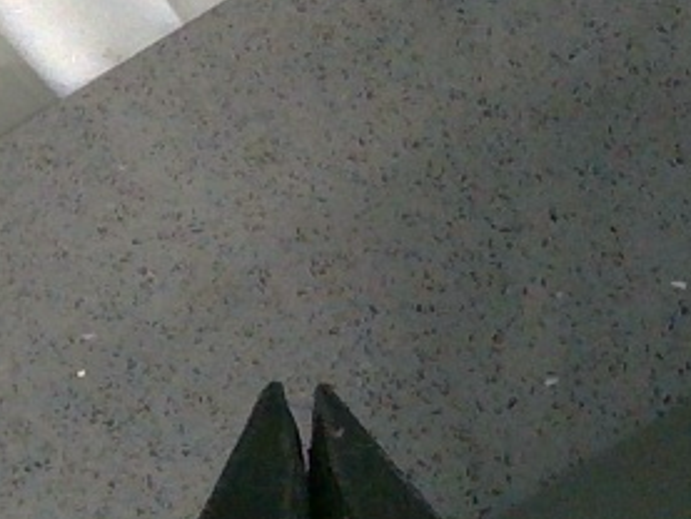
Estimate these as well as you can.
**Question:** Estimate how far from the lens the spot at (x=335, y=417) is. Reply in plain English.
**Answer:** It's 9.3 cm away.

**Question:** How far does the spot at (x=689, y=492) lie from the point of view of this shot? Reply in plain English.
**Answer:** I'd estimate 28.9 cm.

**Question:** Depth ordering question: the spot at (x=223, y=18) in front of the spot at (x=365, y=325) relative to the camera?
**Answer:** no

**Question:** What's the depth of the spot at (x=56, y=240) in this frame? Reply in plain English.
**Answer:** The camera is 36.5 cm from the spot at (x=56, y=240).

**Question:** What's the z-distance of the spot at (x=91, y=318) from the camera? Reply in plain English.
**Answer:** 35.0 cm from the camera.

**Question:** Distance of the spot at (x=11, y=310) from the lens? Reply in plain English.
**Answer:** It's roughly 35.7 cm from the lens.

**Question:** For the log: distance between the spot at (x=11, y=310) and the spot at (x=365, y=325)? Reply in plain English.
**Answer:** That's roughly 13.2 cm.

**Question:** Distance of the spot at (x=56, y=240) relative to the spot at (x=335, y=417)? Reply in plain English.
**Answer:** Roughly 29.3 cm in a straight line.

